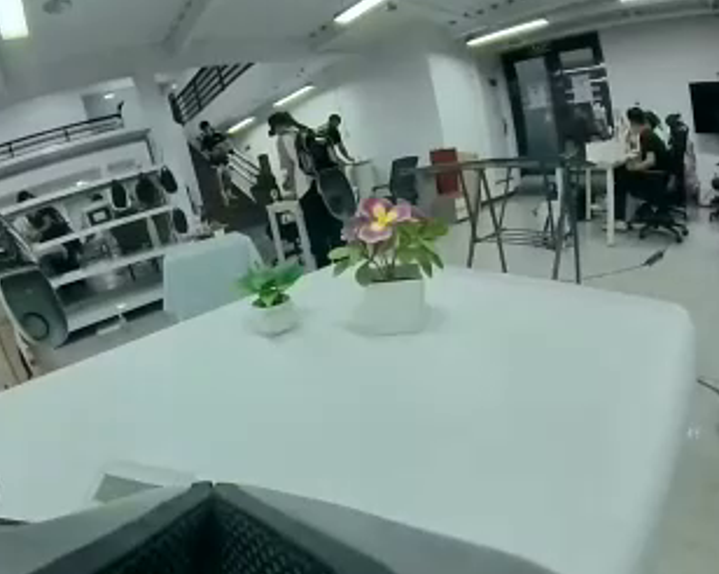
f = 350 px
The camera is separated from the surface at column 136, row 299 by 3.0 metres.
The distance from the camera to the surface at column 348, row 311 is 0.5 metres.
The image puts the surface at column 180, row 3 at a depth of 2.6 metres.
